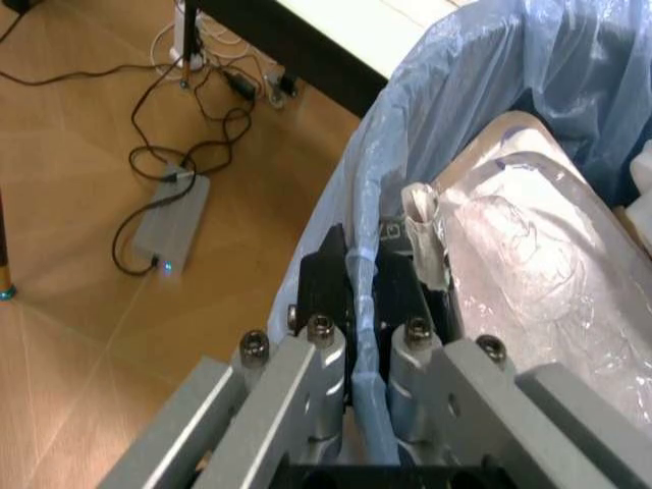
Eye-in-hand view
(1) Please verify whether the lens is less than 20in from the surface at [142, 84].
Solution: no
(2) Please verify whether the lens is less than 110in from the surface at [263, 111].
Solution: yes
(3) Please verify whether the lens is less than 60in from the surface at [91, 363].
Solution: yes
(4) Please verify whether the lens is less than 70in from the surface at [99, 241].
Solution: yes
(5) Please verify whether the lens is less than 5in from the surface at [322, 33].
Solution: no
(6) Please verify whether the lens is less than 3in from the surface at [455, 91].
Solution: no
